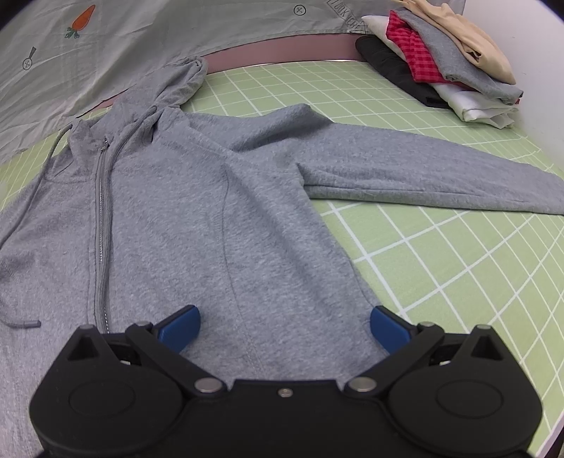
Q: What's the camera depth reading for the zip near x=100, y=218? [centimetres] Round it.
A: Depth: 19 centimeters.
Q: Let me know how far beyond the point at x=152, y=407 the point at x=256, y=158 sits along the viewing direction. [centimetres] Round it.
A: The point at x=256, y=158 is farther by 17 centimeters.
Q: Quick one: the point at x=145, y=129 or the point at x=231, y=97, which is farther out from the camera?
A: The point at x=231, y=97 sits farther back.
